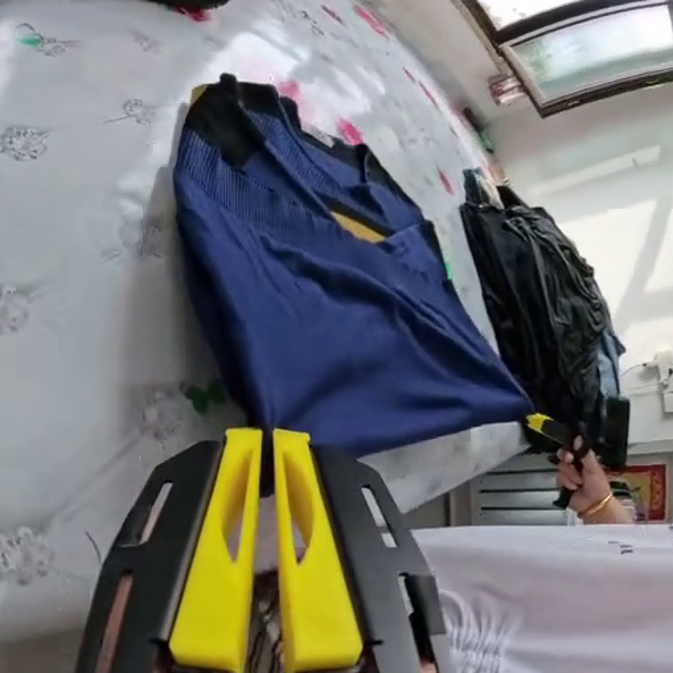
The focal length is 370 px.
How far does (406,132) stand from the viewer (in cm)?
92.1

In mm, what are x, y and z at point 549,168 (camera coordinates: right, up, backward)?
(1392, 1149, -2175)

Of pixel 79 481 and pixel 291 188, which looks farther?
pixel 291 188

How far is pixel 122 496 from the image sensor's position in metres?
0.182

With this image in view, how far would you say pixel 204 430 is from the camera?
0.803 ft

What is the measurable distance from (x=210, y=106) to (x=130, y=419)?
0.332 metres

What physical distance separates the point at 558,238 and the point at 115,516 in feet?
4.544

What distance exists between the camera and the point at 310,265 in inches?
14.25

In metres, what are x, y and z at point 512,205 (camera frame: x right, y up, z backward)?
(0.650, 0.504, -1.302)

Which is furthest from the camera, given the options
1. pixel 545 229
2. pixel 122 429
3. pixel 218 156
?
pixel 545 229

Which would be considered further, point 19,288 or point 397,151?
point 397,151

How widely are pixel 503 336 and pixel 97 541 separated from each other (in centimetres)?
97.7

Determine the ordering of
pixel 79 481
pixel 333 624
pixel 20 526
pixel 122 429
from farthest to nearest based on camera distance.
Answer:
pixel 122 429
pixel 79 481
pixel 20 526
pixel 333 624

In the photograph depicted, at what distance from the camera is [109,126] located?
265 millimetres

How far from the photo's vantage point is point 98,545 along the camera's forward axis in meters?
0.159

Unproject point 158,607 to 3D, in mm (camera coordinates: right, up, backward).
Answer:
(-33, -50, -51)

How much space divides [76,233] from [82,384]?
0.363 ft

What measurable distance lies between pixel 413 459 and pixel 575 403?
2.923ft

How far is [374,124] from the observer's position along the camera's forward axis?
2.465 feet

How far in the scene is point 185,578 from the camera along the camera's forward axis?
0.059 metres

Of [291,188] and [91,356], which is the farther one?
[291,188]

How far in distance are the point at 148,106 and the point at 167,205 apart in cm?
12.6

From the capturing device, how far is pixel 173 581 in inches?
2.26
